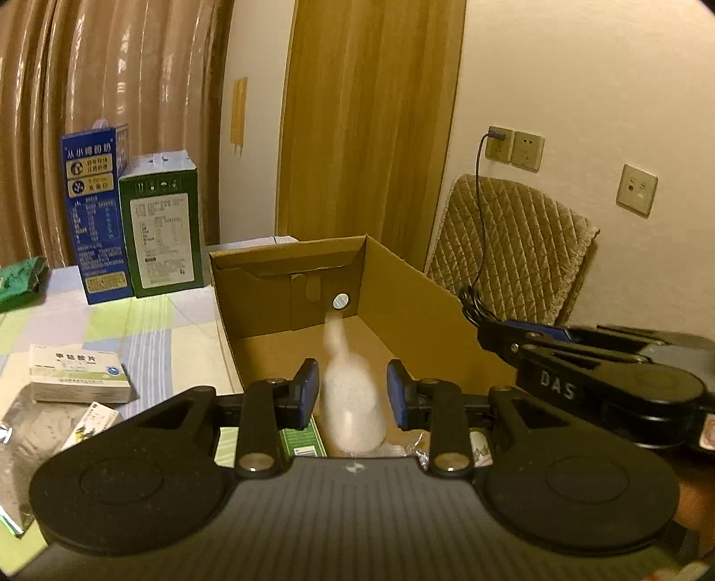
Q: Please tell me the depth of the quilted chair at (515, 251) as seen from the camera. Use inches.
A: 27.2 inches.
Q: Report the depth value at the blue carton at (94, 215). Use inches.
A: 14.3 inches.
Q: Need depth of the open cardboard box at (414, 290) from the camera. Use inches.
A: 14.3 inches.
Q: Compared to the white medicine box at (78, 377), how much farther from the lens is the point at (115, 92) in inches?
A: 25.4 inches.
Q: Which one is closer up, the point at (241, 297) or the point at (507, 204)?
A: The point at (241, 297).
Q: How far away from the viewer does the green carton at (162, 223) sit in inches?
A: 16.8 inches.
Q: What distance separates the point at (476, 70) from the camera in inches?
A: 28.4 inches.
